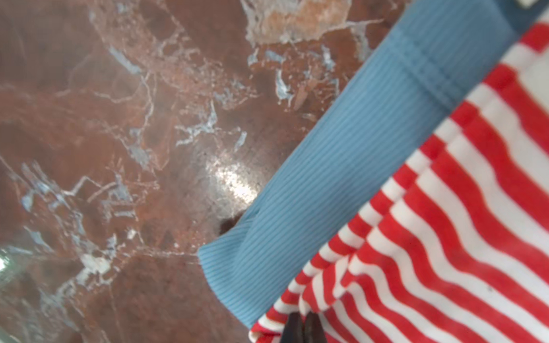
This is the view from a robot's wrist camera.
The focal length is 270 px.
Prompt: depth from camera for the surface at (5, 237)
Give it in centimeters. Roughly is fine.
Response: Somewhere near 14 centimeters.

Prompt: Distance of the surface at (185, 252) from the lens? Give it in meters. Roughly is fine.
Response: Close to 0.12 meters.

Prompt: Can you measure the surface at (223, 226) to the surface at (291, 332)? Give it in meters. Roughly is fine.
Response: Approximately 0.05 meters.

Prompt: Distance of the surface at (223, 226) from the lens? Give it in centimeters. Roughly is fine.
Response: Maybe 12 centimeters.

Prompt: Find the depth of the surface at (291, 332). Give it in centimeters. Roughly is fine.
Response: The surface at (291, 332) sits about 8 centimeters away.

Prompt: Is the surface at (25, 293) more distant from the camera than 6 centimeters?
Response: Yes.

